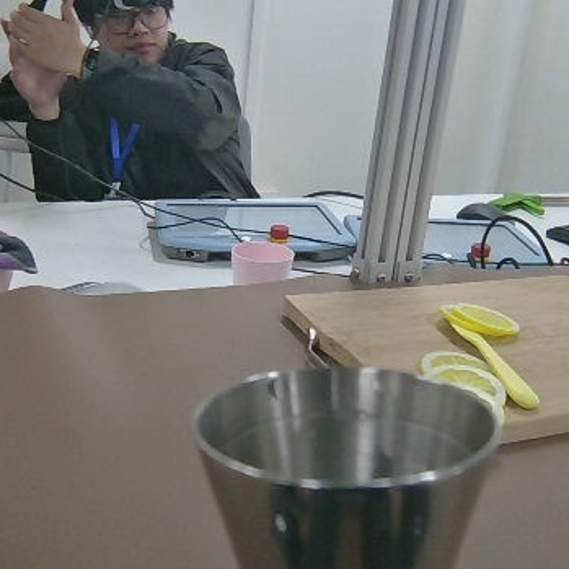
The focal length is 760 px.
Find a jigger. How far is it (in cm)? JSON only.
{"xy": [343, 468], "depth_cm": 14.6}
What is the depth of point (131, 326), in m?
0.632
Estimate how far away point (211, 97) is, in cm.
145.8
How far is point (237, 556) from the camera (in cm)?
12.6
